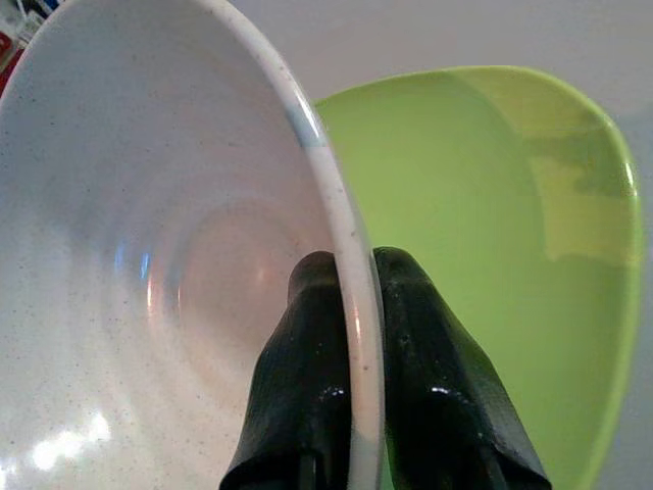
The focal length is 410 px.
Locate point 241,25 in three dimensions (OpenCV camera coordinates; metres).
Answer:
(-0.014, -0.035, 0.068)

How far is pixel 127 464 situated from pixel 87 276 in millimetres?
67

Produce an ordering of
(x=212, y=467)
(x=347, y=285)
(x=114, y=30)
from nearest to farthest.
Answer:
1. (x=347, y=285)
2. (x=114, y=30)
3. (x=212, y=467)

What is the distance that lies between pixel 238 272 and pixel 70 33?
8.0 cm

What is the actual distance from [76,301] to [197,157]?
7.4cm

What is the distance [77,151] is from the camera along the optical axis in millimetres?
139

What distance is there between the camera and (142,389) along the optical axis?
5.79 inches

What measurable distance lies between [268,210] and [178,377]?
0.07m

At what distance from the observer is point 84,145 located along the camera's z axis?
0.14 m

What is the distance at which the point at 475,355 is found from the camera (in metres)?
0.06

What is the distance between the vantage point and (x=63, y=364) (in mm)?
150

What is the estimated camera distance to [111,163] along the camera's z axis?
0.14 metres

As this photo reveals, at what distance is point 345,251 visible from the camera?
60mm

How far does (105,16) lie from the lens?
10.2 cm

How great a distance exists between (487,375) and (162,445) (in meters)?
0.12

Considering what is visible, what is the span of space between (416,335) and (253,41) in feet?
0.17

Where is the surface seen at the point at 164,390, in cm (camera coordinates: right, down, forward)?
(-5.7, 5.3, 14.5)

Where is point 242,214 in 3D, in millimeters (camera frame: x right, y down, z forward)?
(-27, -8, 132)

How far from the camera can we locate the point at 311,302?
0.231ft

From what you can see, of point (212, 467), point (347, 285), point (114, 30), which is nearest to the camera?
point (347, 285)

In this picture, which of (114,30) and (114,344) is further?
(114,344)

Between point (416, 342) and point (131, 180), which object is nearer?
point (416, 342)

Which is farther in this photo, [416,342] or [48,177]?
[48,177]
